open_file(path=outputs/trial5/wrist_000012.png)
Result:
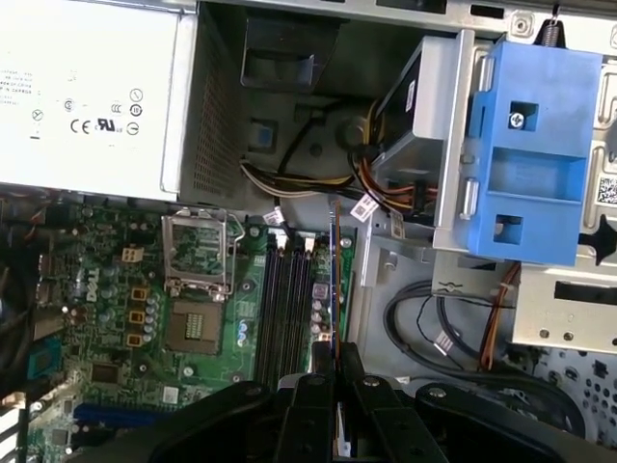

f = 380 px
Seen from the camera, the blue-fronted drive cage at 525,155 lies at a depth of 5.9 inches.
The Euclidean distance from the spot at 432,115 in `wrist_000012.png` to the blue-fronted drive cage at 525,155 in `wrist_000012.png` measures 1.6 inches.
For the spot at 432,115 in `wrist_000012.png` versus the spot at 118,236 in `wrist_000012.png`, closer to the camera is the spot at 432,115 in `wrist_000012.png`.
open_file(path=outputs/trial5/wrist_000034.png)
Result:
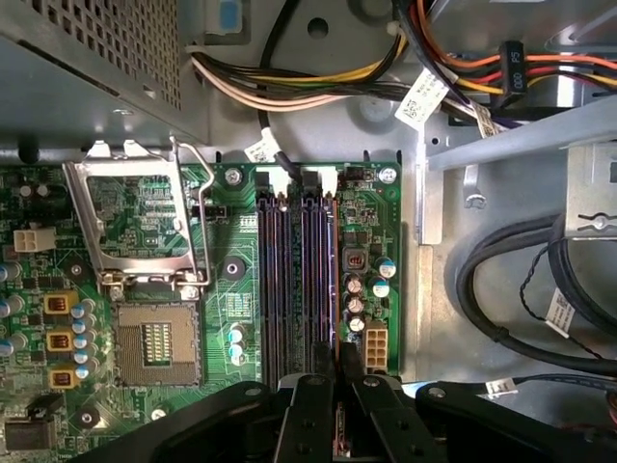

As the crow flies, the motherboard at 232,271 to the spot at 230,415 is 3.7 inches.
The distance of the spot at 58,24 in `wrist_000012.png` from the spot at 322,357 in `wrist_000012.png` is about 6.7 inches.
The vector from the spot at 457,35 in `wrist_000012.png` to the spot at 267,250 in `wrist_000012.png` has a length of 7.5 inches.
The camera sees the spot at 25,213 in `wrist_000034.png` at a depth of 6.6 inches.
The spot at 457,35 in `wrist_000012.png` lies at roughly 5.9 inches from the camera.
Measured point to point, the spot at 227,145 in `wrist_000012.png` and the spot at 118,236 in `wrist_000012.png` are 5.2 inches apart.
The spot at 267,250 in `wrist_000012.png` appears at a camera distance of 11.5 inches.
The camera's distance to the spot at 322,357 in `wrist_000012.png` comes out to 5.8 inches.
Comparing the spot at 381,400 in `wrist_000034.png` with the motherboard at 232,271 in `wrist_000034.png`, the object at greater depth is the motherboard at 232,271 in `wrist_000034.png`.
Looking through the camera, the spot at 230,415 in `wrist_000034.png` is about 3.7 inches away.
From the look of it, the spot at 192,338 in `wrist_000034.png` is 7.2 inches from the camera.
